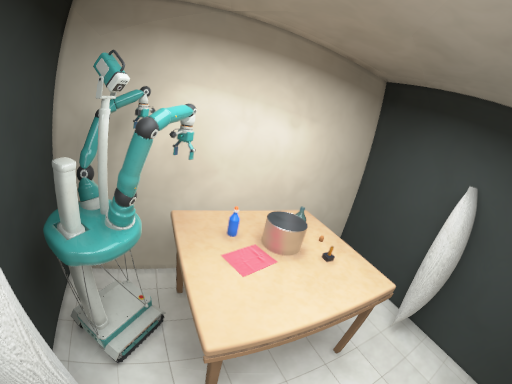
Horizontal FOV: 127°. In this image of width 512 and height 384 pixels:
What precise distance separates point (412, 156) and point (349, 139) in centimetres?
71.9

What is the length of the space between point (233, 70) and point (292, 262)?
1.420m

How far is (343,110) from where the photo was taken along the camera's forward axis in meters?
2.135

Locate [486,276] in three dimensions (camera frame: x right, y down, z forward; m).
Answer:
(1.990, 0.730, 1.181)

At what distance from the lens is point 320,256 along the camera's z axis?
4.589 ft

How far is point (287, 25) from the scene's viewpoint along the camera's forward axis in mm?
1478

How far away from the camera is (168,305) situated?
164.1 centimetres

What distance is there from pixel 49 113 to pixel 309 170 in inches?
91.37

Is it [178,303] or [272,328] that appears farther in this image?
[178,303]

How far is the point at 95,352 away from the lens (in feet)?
3.348

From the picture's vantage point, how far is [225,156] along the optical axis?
1853 mm

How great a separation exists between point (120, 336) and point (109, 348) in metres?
0.119

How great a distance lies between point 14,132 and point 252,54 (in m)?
1.698

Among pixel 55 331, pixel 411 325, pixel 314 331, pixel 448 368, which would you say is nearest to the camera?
pixel 314 331

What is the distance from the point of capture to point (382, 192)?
235.9cm

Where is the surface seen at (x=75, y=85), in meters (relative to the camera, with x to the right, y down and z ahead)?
(-1.268, -0.748, 1.152)

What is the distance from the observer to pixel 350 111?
2.176 m

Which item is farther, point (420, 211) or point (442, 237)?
point (420, 211)

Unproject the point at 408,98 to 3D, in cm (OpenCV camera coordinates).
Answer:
(165.4, -101.4, 198.4)

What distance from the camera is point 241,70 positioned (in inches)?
63.39

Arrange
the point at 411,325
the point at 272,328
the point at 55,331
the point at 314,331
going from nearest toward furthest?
1. the point at 272,328
2. the point at 314,331
3. the point at 55,331
4. the point at 411,325

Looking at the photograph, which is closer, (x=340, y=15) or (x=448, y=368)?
(x=340, y=15)

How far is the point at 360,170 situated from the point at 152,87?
235.9 cm
